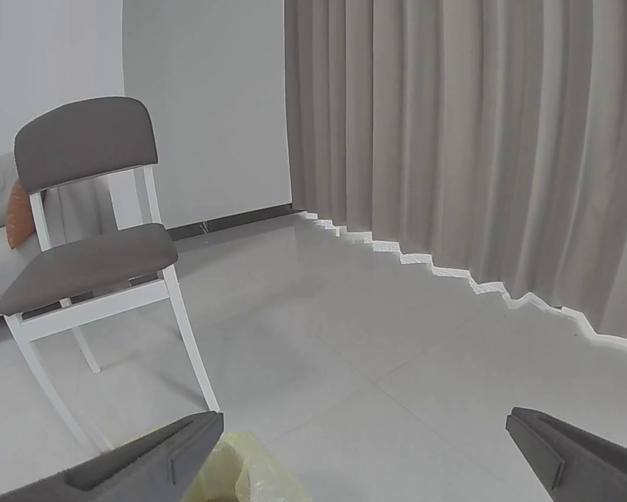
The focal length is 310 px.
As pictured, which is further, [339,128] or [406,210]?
[339,128]

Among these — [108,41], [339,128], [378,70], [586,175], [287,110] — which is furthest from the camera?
[287,110]

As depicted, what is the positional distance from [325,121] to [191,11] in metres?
1.206

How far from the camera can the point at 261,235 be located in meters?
2.115

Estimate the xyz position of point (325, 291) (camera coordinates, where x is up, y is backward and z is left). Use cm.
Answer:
(-17.3, -132.7, -5.1)

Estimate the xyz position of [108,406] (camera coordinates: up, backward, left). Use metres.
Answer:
(-0.439, -0.766, 0.611)

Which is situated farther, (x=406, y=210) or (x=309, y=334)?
(x=406, y=210)

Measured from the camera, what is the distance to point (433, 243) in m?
1.398

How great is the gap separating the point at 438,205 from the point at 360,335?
27.47 inches

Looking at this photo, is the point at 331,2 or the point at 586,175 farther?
the point at 331,2

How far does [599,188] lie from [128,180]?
1.827 metres

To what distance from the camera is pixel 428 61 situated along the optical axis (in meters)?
1.190

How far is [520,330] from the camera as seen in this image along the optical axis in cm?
91.7

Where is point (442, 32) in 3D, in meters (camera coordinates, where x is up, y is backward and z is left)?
(0.905, -1.039, -0.498)

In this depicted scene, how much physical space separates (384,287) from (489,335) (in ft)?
1.632

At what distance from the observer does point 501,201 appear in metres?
1.054

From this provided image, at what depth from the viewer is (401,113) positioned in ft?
4.758

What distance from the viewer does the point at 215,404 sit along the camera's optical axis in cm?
74.5

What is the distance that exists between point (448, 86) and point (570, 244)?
78.2 cm

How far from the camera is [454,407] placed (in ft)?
2.222

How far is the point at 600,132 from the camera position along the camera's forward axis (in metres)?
0.687

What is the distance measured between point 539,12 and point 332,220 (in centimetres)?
161.3

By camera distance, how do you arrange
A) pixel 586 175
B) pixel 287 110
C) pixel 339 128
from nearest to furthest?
pixel 586 175
pixel 339 128
pixel 287 110
